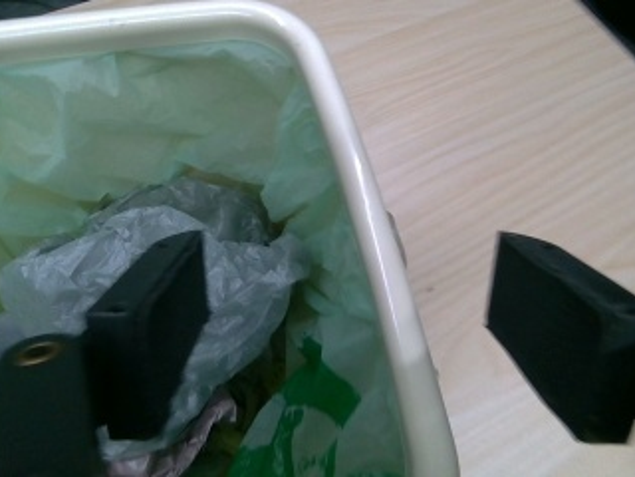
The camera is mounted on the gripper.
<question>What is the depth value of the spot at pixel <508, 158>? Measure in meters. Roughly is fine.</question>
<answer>The depth is 0.30 m.</answer>
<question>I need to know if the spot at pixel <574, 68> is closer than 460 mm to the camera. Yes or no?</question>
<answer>yes</answer>
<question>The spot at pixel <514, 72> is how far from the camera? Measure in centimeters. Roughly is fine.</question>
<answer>Approximately 32 cm.</answer>
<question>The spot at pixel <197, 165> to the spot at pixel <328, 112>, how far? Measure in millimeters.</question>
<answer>Close to 80 mm.</answer>
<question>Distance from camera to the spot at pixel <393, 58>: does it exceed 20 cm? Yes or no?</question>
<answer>yes</answer>
